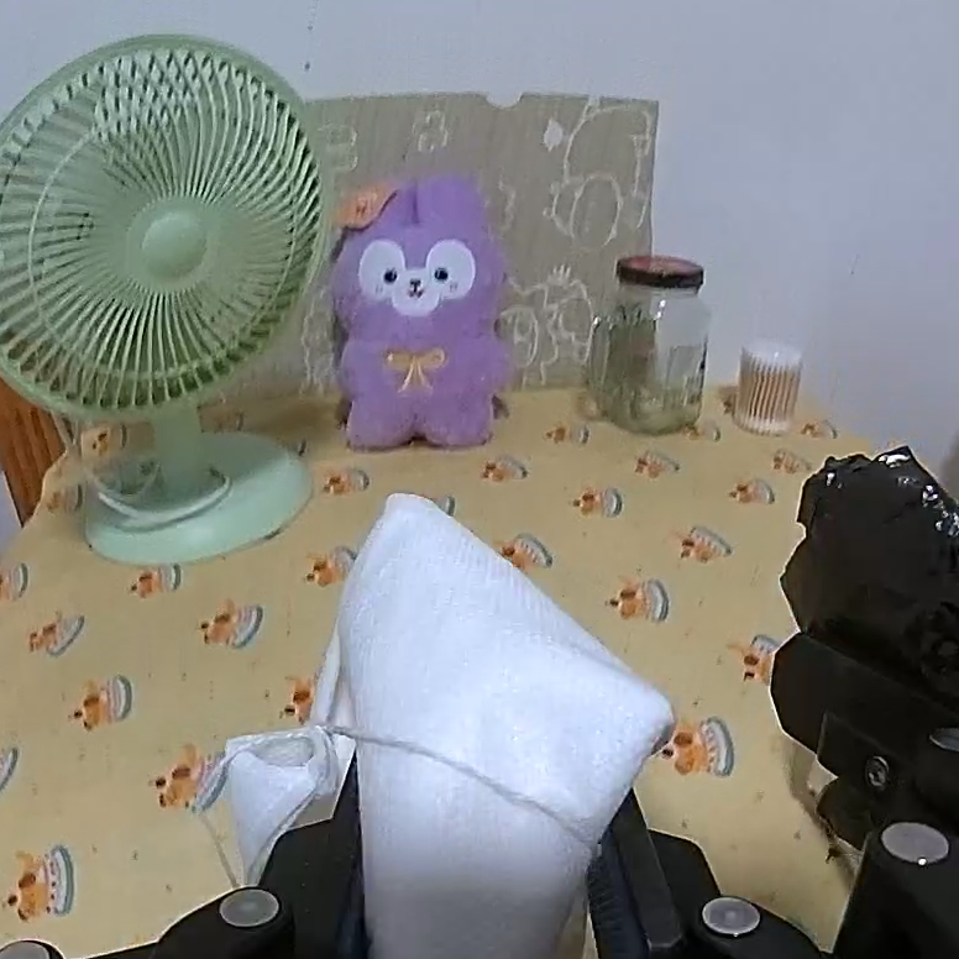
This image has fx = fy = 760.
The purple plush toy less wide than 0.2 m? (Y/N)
Y
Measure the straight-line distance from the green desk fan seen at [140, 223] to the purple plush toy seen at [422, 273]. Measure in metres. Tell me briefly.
Best guess: 0.271 m.
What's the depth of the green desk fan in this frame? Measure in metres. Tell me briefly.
I'd say 0.322 m.
